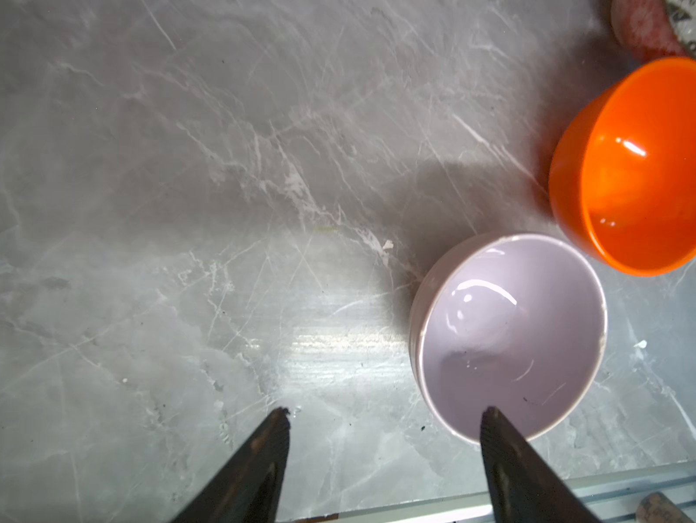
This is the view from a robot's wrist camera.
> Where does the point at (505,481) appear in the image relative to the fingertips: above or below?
The point at (505,481) appears below the fingertips in the image.
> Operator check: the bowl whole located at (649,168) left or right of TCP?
Right!
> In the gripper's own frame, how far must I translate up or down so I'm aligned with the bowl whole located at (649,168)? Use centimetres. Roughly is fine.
Shift 5 cm up.
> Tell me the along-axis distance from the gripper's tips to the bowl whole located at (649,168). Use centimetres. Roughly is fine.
Close to 14 cm.
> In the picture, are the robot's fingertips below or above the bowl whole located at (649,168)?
In the picture, the robot's fingertips are below the bowl whole located at (649,168).
